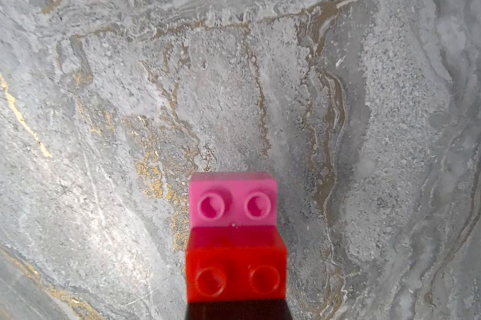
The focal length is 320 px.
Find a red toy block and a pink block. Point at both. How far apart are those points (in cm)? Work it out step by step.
Red toy block: pixel (236, 258), depth: about 9.6 cm
Pink block: pixel (233, 199), depth: about 10.7 cm
Difference across the image: about 1.7 cm
Depth difference = 10.7 - 9.6 = 1.1 cm
Straight-line distance = sqrt(difference across the image^2 + depth difference^2) = sqrt(1.7^2 + 1.1^2) = 2.0 cm
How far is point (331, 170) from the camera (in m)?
0.210
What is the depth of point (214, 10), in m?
0.179
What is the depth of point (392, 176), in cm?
21.6
